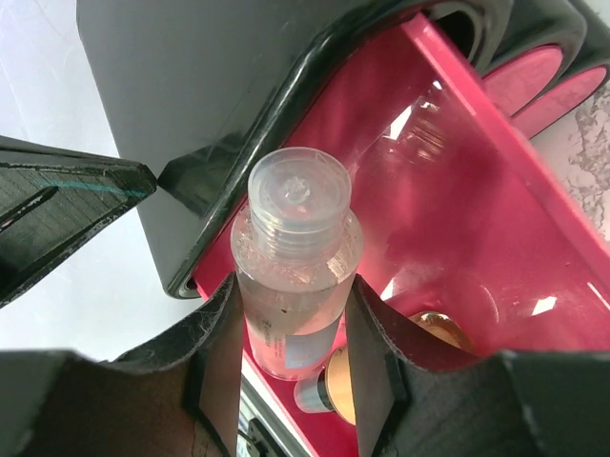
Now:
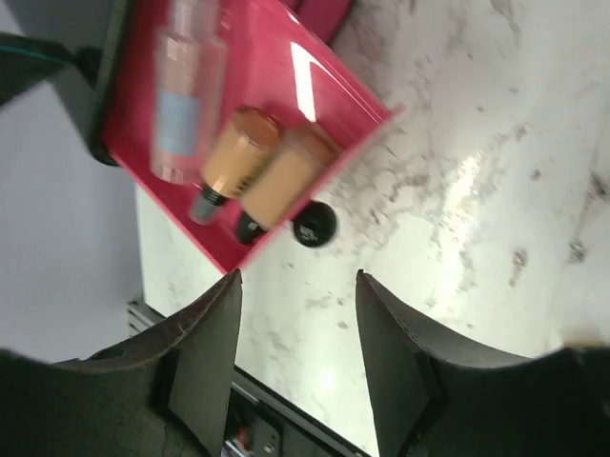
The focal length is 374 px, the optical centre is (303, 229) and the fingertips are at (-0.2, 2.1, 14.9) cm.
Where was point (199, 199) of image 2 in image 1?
[311, 391]
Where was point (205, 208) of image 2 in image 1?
[315, 402]
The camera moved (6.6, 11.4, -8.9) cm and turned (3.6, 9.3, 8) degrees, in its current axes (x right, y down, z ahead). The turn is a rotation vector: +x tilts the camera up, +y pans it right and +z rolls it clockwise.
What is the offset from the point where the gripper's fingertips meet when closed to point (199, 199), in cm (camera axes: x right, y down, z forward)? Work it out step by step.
In image 1: (311, 391)
Lens distortion: small
Without the rotation = (311, 391) rotated by (-3.6, -9.3, -8) degrees = (275, 422)
Parallax in y = 422 − 199 = 223 px
Pixels from centre = 422 − 229 = 193 px
Depth = (focal length × move down − pixels from centre × move ahead) / parallax = (374 × 11.4 − 193 × (-8.9)) / 223 = (4263.6 − (-1717.7)) / 223 = 5981.3 / 223 = 26.8 cm
Right of the camera = (x − centre x) × depth / focal length = (199 − 303) × 26.8 / 374 = -7.5 cm
Down from the camera = (y − centre y) × depth / focal length = (199 − 229) × 26.8 / 374 = -2.1 cm
Offset = (right, down, depth) − fingertips = (-7.5, -2.1, 26.8) − (-0.2, 2.1, 14.9) = (-7.3, -4.2, 11.9) cm
Between the fingers? no
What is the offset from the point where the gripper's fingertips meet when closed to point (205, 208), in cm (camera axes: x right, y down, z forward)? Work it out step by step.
In image 1: (315, 402)
Lens distortion: small
Without the rotation = (315, 402) rotated by (-3.6, -9.3, -8) degrees = (280, 433)
Parallax in y = 433 − 208 = 225 px
Pixels from centre = 433 − 229 = 204 px
Depth = (focal length × move down − pixels from centre × move ahead) / parallax = (374 × 11.4 − 204 × (-8.9)) / 225 = (4263.6 − (-1815.6)) / 225 = 6079.2 / 225 = 27.0 cm
Right of the camera = (x − centre x) × depth / focal length = (205 − 303) × 27.0 / 374 = -7.1 cm
Down from the camera = (y − centre y) × depth / focal length = (208 − 229) × 27.0 / 374 = -1.5 cm
Offset = (right, down, depth) − fingertips = (-7.1, -1.5, 27.0) − (-0.2, 2.1, 14.9) = (-6.9, -3.6, 12.1) cm
Between the fingers? no
